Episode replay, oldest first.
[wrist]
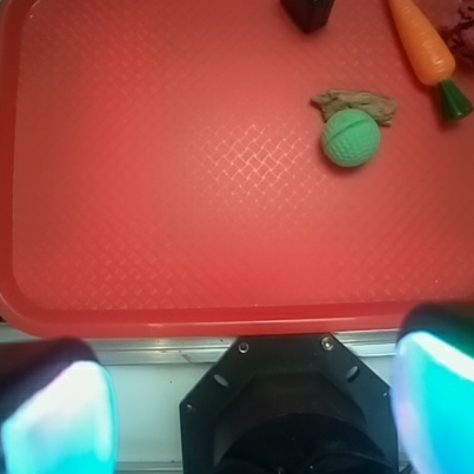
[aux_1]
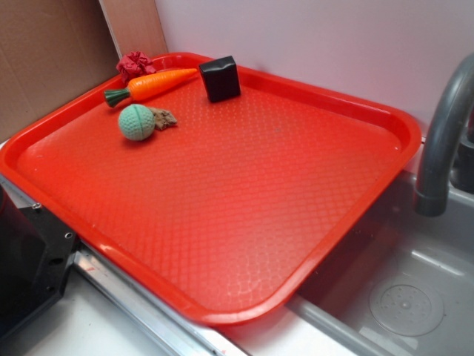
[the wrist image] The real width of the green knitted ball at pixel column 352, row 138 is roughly 41 mm.
